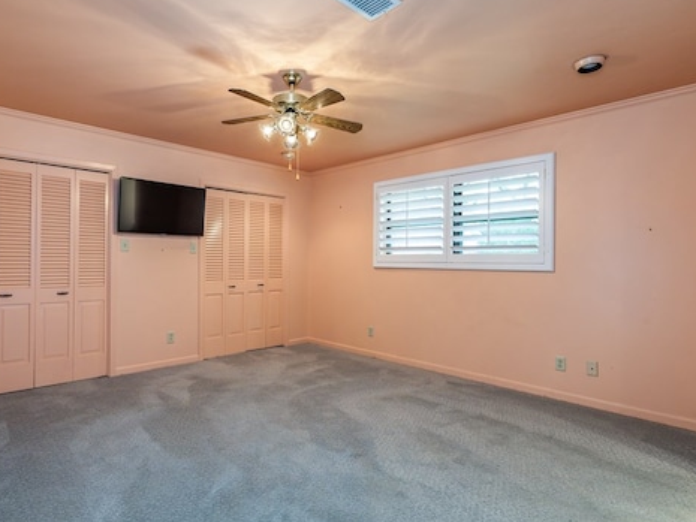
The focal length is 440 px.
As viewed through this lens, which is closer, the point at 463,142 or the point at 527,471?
the point at 527,471

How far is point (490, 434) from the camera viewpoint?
3.09m

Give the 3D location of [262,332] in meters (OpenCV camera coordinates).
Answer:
(-1.14, 0.95, 5.67)

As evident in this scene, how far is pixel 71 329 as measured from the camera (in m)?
3.99

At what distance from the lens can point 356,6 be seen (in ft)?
7.17

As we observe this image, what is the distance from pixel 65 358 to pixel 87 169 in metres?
1.83

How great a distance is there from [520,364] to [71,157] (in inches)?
183

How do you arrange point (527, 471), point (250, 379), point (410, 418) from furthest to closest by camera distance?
point (250, 379)
point (410, 418)
point (527, 471)

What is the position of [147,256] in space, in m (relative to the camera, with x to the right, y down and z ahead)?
(-2.15, -0.05, 4.50)

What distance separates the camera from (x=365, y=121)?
13.0 feet

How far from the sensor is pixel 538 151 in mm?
4067

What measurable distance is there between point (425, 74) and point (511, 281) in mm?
2168

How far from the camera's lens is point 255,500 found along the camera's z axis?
214cm

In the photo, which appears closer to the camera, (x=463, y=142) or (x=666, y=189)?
(x=666, y=189)

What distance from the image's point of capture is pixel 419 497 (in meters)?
2.24

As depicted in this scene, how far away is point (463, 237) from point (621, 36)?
225 cm

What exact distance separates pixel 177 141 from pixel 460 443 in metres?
3.93

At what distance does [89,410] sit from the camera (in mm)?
3256

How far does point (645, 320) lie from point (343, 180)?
11.7 ft

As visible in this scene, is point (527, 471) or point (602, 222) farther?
point (602, 222)

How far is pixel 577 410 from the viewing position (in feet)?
11.9

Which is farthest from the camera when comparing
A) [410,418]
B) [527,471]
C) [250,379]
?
[250,379]

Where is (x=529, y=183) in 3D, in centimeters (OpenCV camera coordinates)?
(164, -71, 412)
